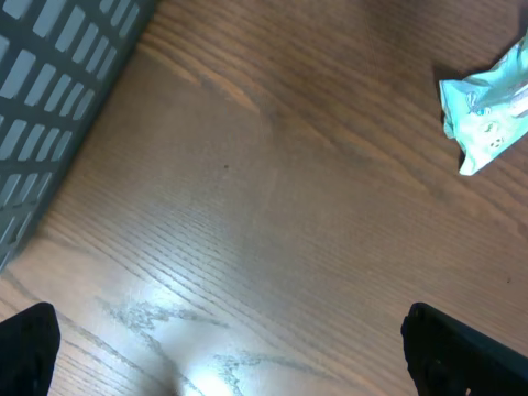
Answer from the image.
**Question:** Are my finger tips less than 61cm off from the teal packet? (Y/N)
**Answer:** Y

